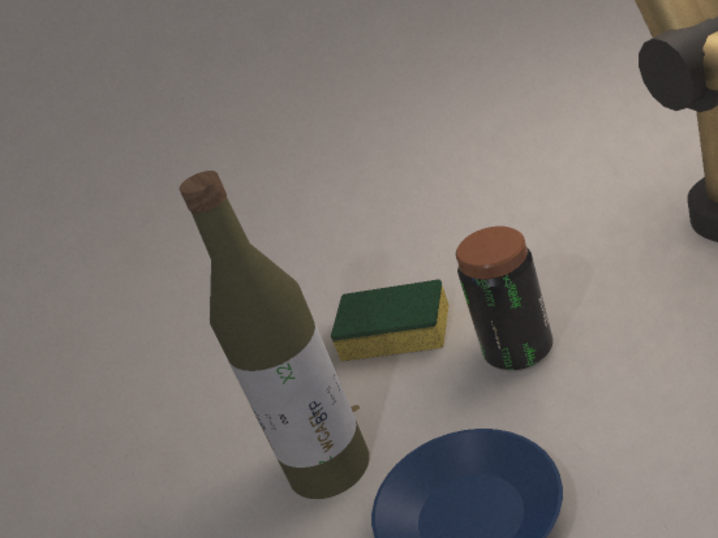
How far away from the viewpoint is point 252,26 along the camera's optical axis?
194.5 centimetres

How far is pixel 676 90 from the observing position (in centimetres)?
85.7

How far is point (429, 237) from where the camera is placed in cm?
111.2

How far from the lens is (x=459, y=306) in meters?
0.990

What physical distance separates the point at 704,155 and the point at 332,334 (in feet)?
1.306

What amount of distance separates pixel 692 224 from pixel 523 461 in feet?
1.123

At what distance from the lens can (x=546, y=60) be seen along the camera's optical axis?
1400 mm

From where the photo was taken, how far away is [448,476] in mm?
799

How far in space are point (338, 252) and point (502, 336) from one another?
1.102 feet

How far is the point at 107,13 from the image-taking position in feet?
7.793

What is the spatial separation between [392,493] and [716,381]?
28.4 cm

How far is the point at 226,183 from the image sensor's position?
4.570 ft

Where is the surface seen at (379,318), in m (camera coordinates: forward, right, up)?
(0.956, 0.021, -0.049)

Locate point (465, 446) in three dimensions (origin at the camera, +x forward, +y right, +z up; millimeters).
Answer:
(806, 89, -148)

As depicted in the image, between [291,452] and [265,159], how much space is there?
69.5cm

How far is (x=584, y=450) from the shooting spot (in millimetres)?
785

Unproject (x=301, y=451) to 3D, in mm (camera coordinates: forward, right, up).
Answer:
(798, -47, -150)
